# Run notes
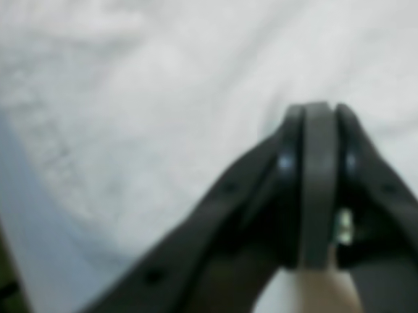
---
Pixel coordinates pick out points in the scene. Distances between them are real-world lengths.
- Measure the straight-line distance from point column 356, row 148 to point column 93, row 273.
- 14.8 cm
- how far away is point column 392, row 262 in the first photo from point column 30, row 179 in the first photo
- 17.5 cm
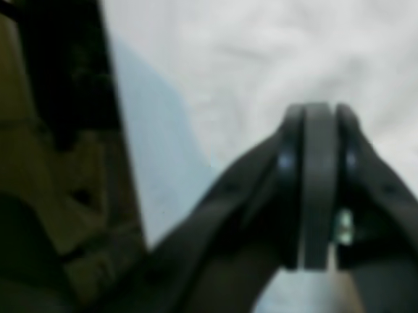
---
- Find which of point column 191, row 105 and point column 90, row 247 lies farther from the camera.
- point column 90, row 247
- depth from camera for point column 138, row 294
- 6.5 cm
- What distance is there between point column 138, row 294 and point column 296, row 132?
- 5.3 cm
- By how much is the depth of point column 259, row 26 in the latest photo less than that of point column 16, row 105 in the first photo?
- 3.0 cm
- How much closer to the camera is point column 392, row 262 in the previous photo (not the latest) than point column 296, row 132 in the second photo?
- 2.7 cm
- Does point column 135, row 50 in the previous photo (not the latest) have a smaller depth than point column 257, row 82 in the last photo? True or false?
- true
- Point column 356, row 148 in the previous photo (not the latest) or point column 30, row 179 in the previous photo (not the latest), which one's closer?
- point column 356, row 148 in the previous photo (not the latest)
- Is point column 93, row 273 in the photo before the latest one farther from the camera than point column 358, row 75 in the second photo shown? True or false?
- true
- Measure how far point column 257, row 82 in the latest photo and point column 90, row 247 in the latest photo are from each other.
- 124.3 cm
